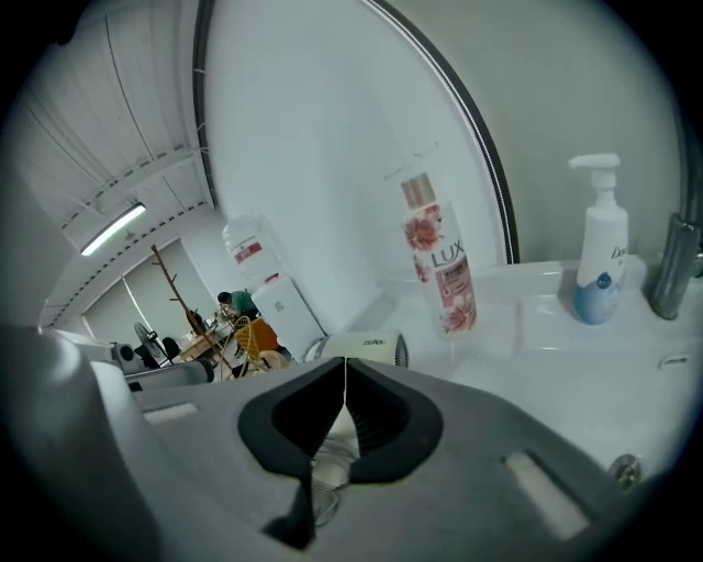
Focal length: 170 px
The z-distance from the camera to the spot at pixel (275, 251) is 1.061 meters.
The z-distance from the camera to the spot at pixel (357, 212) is 0.370 meters.
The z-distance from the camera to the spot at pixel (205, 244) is 2.726 meters.
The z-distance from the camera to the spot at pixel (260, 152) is 0.533 meters.
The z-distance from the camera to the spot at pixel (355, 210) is 0.371 meters.
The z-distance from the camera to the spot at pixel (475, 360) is 0.173 meters.
